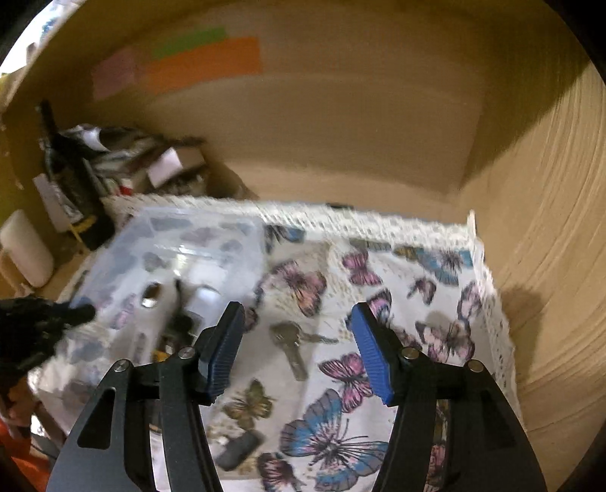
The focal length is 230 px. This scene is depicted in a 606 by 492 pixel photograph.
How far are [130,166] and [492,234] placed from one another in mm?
516

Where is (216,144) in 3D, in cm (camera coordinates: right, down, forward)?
(-13.5, -17.8, 34.5)

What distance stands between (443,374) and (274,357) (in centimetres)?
16.4

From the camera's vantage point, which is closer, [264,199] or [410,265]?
[410,265]

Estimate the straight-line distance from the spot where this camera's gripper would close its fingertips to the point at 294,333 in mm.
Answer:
97

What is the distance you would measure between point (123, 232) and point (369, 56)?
1.214 feet

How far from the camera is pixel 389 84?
23.3 centimetres

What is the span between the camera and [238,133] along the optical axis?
328mm

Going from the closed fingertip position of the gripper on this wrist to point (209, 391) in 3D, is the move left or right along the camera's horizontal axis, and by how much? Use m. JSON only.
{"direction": "left", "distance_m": 0.029}

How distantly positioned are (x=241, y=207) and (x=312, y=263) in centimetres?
13.0

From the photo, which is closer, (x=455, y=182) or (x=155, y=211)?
(x=155, y=211)

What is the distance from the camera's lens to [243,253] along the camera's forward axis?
288 millimetres

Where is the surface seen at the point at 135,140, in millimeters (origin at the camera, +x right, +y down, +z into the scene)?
(-291, -198, 311)

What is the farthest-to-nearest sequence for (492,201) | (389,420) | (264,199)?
(264,199) > (492,201) > (389,420)

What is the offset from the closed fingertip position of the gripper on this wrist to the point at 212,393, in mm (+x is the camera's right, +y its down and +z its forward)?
(-28, 9, -68)

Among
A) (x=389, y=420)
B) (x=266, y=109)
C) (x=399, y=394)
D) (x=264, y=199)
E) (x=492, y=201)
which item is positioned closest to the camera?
(x=399, y=394)

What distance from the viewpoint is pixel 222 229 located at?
1.033 ft

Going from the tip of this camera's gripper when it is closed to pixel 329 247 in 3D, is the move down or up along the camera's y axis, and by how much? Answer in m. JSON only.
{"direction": "up", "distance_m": 0.041}

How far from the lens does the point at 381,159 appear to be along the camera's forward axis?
1.037ft

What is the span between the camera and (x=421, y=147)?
0.931 feet

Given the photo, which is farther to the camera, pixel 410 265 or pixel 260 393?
pixel 410 265

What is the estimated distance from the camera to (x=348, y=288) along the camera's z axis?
0.251 meters

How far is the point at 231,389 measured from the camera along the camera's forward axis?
0.576ft

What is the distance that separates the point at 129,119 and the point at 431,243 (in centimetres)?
56.7

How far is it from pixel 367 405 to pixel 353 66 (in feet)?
1.243

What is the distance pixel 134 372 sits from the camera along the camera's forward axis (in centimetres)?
6.0

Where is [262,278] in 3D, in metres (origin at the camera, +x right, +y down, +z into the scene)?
(-0.040, 0.031, 0.262)
